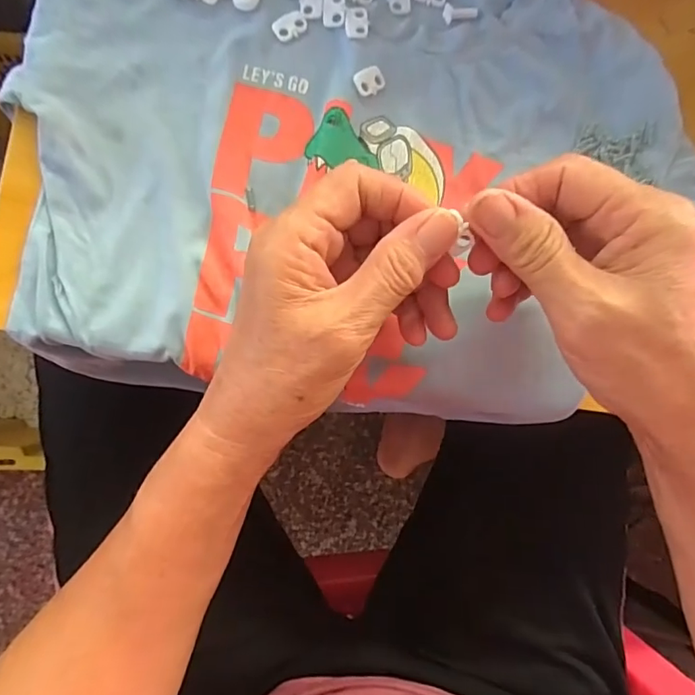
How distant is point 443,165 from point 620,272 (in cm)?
12.5

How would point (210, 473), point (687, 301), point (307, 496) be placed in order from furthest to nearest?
point (307, 496)
point (210, 473)
point (687, 301)

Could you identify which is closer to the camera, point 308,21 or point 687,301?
point 687,301

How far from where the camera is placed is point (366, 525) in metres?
0.775

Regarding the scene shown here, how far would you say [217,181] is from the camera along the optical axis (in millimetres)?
259

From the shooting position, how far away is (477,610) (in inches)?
14.62

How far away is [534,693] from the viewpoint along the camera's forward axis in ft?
1.115

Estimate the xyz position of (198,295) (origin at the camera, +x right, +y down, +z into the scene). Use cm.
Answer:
(-7.6, -2.6, 25.3)

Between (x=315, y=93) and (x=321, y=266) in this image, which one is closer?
(x=321, y=266)

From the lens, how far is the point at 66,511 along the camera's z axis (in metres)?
0.342

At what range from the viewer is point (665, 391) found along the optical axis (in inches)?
7.17

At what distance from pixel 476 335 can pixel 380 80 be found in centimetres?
14.9

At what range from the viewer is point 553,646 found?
0.343m

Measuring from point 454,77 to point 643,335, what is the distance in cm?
18.3

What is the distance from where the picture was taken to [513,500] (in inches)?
15.31

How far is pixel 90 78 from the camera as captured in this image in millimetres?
257

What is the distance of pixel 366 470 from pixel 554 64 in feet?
2.041

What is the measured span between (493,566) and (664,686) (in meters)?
0.130

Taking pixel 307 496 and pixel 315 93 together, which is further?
pixel 307 496

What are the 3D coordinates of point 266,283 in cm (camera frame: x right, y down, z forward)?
(-3.1, -2.5, 19.4)

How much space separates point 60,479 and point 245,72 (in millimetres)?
285

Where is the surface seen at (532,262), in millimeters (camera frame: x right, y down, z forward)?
(71, -33, 193)

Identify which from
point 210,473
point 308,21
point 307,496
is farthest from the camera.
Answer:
point 307,496
